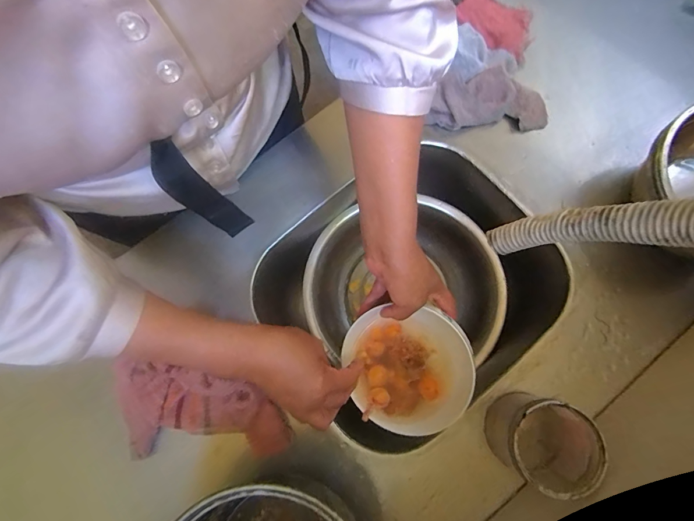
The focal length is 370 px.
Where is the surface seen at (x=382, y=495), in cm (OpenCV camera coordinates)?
(3.9, 26.2, 40.9)

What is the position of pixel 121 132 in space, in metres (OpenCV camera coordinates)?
(-0.127, -0.072, 0.206)

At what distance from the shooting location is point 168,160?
0.275 m

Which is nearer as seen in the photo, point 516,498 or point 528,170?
point 516,498

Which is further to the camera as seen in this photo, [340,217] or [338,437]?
[340,217]

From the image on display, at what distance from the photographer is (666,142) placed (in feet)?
1.291

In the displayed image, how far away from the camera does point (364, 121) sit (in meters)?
0.330

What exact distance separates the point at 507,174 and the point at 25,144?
1.626 feet

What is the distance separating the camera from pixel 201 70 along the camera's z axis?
0.671 feet

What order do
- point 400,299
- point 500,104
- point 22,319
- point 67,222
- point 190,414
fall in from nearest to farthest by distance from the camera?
1. point 22,319
2. point 67,222
3. point 400,299
4. point 190,414
5. point 500,104

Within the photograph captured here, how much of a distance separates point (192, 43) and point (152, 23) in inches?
0.95

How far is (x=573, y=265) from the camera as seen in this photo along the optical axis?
463mm

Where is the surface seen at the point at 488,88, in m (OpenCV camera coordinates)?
(0.193, -0.234, 0.499)

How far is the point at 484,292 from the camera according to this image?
54.7 centimetres

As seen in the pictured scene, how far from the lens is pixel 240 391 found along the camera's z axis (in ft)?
1.336

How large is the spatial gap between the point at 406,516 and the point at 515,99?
0.528 m

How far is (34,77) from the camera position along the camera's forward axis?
16.3 centimetres

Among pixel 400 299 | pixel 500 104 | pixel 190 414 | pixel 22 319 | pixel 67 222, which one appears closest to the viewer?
pixel 22 319

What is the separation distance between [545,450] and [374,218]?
31.1 cm

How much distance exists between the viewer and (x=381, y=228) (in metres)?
0.360

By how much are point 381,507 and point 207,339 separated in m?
0.273

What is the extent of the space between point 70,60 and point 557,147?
544mm

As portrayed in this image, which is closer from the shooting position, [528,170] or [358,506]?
[358,506]
